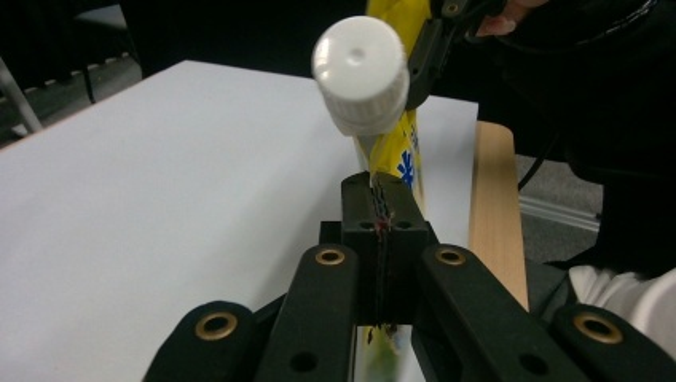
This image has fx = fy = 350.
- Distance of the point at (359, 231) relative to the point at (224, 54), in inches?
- 40.6 in
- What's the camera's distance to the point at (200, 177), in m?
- 0.354 m
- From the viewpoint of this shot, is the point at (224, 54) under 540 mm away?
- Nope
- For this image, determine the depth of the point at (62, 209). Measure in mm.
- 315 mm
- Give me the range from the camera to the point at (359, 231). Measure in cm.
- 8.3 cm
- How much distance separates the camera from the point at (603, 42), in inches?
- 10.5 in
